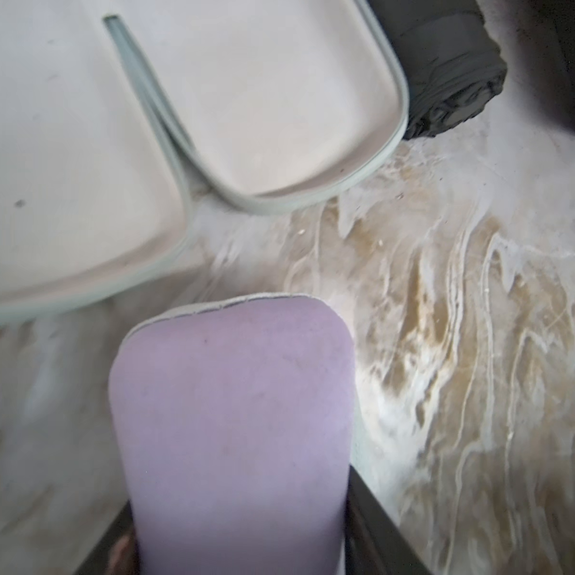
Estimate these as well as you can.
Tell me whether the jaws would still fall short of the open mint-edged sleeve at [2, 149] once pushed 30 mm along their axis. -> yes
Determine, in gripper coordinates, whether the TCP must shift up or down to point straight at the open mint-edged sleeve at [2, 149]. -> up
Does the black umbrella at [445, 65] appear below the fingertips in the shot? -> no
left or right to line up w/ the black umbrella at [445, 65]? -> right
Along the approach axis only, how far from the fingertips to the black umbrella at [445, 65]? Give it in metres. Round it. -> 0.10 m
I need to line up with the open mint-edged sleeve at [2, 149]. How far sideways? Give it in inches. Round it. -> 4 in left
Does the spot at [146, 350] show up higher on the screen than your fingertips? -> yes
